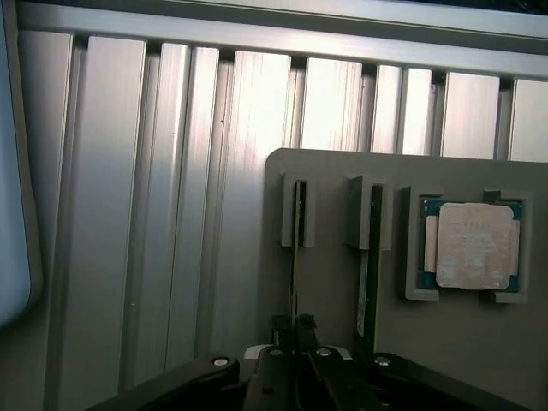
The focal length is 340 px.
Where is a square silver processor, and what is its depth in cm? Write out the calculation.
Location: (474, 252)
Endpoints: (426, 243), (516, 249)
Size in pixels = √((516 - 426)² + (249 - 243)²) = 90 px
True size ≈ 4.7 cm
Depth = focal length × true size / size in pixels = 340 × 4.7 / 90 = 17.8 cm
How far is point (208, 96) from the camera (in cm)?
18.6
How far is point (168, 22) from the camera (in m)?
0.185
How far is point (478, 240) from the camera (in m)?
0.168
